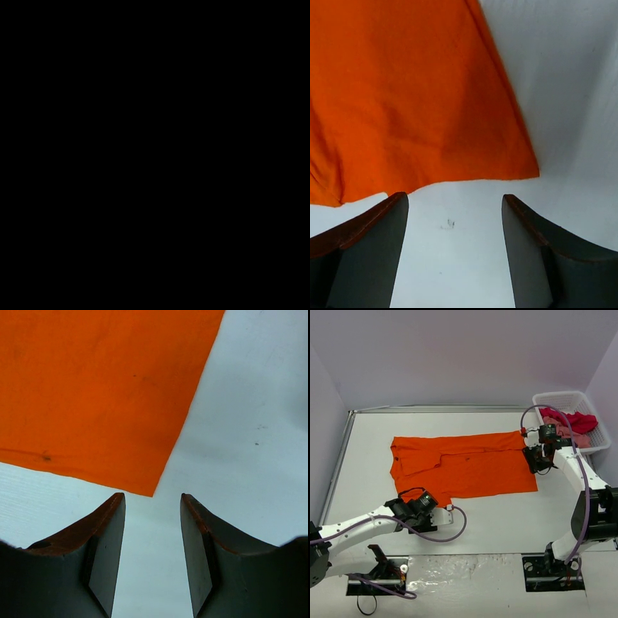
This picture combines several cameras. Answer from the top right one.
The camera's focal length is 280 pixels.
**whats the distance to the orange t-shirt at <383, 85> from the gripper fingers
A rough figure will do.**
77 mm.

